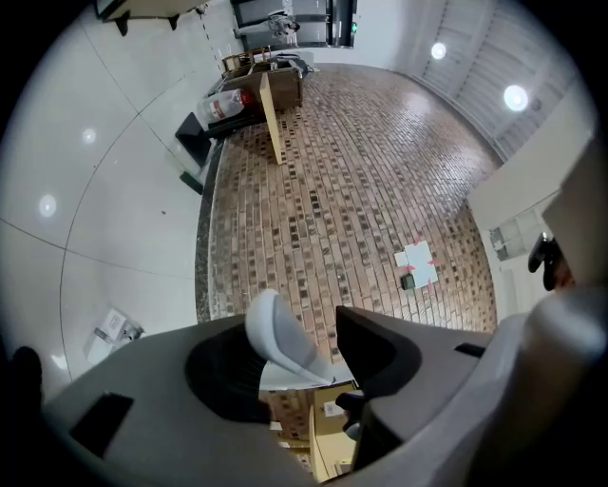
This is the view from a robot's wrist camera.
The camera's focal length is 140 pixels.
(1) Let me know the depth of the spot at pixel (354, 154).
Solution: 112.8 cm.
(2) Distance of the spot at pixel (275, 140) relative to the spot at pixel (392, 119)?
Solution: 161.5 cm.
(3) How far away from the viewer does the spot at pixel (360, 134) sit?
Solution: 122.6 cm.
(4) How far does the spot at pixel (275, 140) lie from the point of view of this shot?
Solution: 101.2 cm.
